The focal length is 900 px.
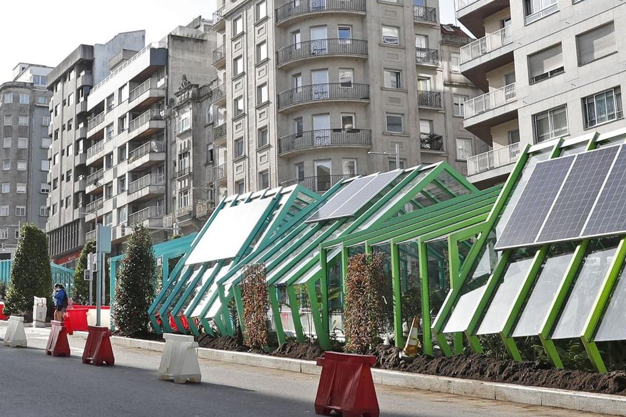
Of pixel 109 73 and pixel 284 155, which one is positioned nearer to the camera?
pixel 284 155

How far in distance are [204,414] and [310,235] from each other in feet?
38.3

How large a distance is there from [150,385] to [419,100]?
42132mm

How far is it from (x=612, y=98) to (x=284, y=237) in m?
16.7

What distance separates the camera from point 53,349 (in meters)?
21.1

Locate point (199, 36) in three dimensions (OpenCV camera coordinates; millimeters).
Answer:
(-8704, -13230, 68940)

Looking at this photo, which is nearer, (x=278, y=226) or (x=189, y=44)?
(x=278, y=226)

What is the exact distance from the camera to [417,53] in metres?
55.0

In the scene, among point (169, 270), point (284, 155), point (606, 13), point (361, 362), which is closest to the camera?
point (361, 362)

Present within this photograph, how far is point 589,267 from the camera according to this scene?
13556 millimetres

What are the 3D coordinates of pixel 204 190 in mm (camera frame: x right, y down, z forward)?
(-7445, -1251, 62034)

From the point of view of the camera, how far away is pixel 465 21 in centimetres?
4271

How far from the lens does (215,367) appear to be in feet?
62.4

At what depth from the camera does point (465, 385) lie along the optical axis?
14.1 m

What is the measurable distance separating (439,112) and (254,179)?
1201cm

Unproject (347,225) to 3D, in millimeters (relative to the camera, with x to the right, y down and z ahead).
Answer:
(809, 381, 21423)

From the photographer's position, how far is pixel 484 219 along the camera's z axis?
667 inches

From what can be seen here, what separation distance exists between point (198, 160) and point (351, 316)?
45901 mm

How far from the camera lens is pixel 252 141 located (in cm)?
5501

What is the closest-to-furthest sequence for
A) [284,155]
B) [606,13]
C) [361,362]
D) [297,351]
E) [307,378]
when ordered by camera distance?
[361,362], [307,378], [297,351], [606,13], [284,155]

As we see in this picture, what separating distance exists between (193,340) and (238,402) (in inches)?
113

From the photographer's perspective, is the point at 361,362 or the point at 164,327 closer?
the point at 361,362

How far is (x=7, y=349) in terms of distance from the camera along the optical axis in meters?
23.1
